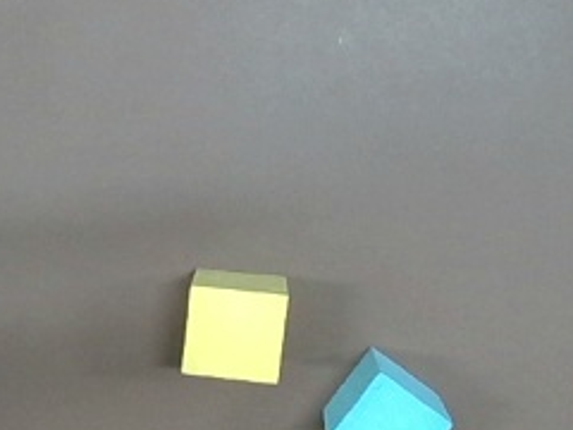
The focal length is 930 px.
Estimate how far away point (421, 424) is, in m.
0.60
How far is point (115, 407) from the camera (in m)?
0.66
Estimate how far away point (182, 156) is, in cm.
64.3
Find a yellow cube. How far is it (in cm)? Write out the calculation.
Position in the image: (237, 311)
Edges: (229, 379), (242, 272)
Span in pixels = √((242 - 229)² + (379 - 272)²) = 108 px
True span ≈ 7.1 cm
Distance from the camera = focal length × true span / span in pixels = 930 × 7.1 / 108 = 61.1 cm
